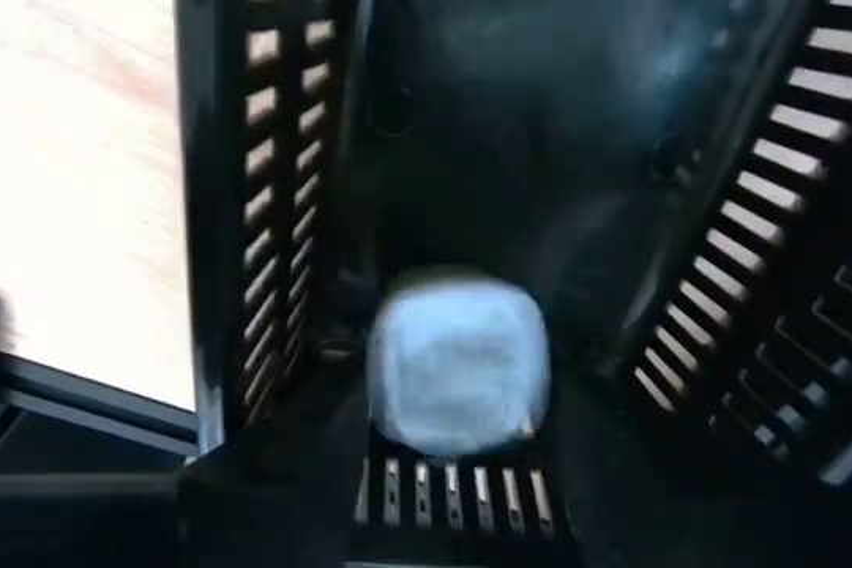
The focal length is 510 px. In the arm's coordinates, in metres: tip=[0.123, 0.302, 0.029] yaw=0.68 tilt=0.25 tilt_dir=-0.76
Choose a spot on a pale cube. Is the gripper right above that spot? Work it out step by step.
Pale cube: at (459, 371)
Going straight down, the gripper lands at: (452, 373)
Offset right in the image ≈ 0.000 m
Offset up in the image ≈ 0.009 m
Image right, in the arm's axes = (cos(yaw), sin(yaw)) = (cos(0.68), sin(0.68)) = (0.778, 0.629)
Image up, in the arm's axes = (-sin(yaw), cos(yaw)) = (-0.629, 0.778)
Move = offset right × image right + offset up × image up = 0.000 × (0.778, 0.629) + 0.009 × (-0.629, 0.778) = (-0.006, 0.007) m
Goal = tip + move = (0.123, 0.302) + (-0.006, 0.007) = (0.117, 0.309) m
Distance to move = √((-0.006)² + 0.007²) = 0.009 m
Lined up (within 0.02 m)? 0.009 < 0.02, so yes
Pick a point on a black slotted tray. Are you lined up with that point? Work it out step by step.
Black slotted tray: at (275, 237)
Going straight down, the gripper lands at: (452, 373)
Offset right in the image ≈ -0.034 m
Offset up in the image ≈ 0.033 m
Image right, in the arm's axes = (cos(yaw), sin(yaw)) = (cos(0.68), sin(0.68)) = (0.778, 0.629)
Image up, in the arm's axes = (-sin(yaw), cos(yaw)) = (-0.629, 0.778)
Move = offset right × image right + offset up × image up = -0.034 × (0.778, 0.629) + 0.033 × (-0.629, 0.778) = (-0.047, 0.004) m
Goal = tip + move = (0.123, 0.302) + (-0.047, 0.004) = (0.076, 0.306) m
Distance to move = √((-0.047)² + 0.004²) = 0.047 m
Lined up (within 0.02 m)? 0.047 ≥ 0.02, so no
